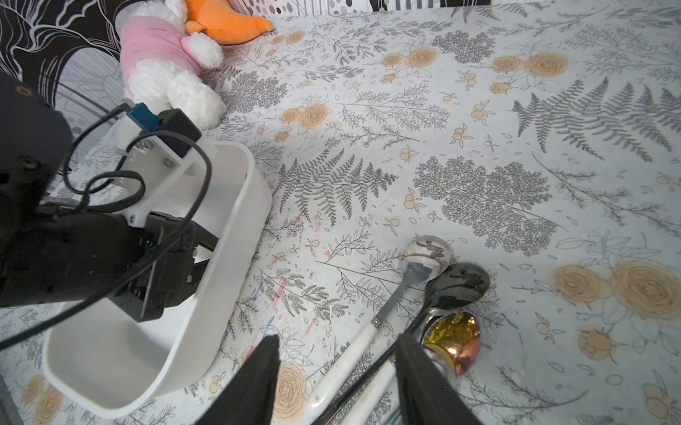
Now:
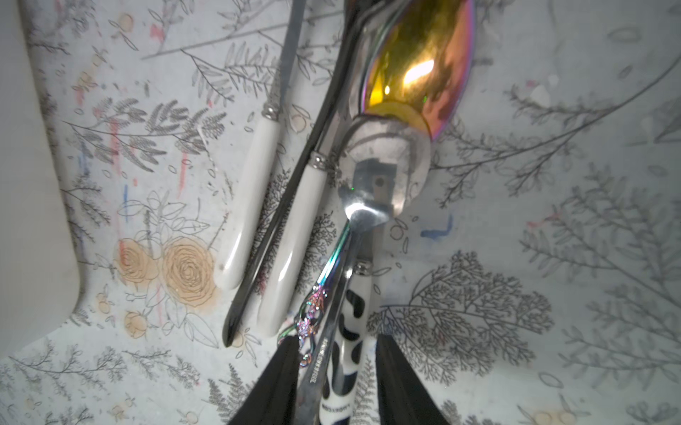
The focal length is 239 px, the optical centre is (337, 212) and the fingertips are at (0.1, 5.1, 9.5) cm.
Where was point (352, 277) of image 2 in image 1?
out of view
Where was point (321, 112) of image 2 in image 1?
[402, 334]
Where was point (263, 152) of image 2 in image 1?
[365, 342]
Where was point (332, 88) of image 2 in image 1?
[410, 327]
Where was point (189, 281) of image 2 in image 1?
[283, 396]
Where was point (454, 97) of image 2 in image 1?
[470, 361]
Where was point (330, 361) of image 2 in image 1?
out of view
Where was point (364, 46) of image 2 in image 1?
[429, 317]
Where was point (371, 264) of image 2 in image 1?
out of view
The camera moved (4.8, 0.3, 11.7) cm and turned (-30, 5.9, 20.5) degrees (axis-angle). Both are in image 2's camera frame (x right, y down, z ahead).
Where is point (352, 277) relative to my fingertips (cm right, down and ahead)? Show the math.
Same point in image 1: out of view, so can't triangulate
Depth by eye ~ 10.5 cm
Right of the camera ~ 0.7 cm
Down from the camera ~ 2.7 cm
From the fingertips = (right, down, depth) - fingertips = (0.7, 2.7, 10.5) - (0.1, 5.1, 9.5) = (0.6, -2.4, 1.0) cm
Would the fingertips close on that exact spot? no
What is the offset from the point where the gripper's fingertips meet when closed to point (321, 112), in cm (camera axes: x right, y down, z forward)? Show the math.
Same point in image 1: (402, 334)
Lens distortion: small, but non-square pixels can throw off triangulation
Depth by eye ~ 9.8 cm
Right of the camera ~ -0.6 cm
Down from the camera ~ -3.8 cm
From the fingertips = (right, down, depth) - fingertips = (-0.6, -3.8, 9.8) - (0.1, 5.1, 9.5) = (-0.7, -8.9, 0.3) cm
Would the fingertips close on that exact spot? no
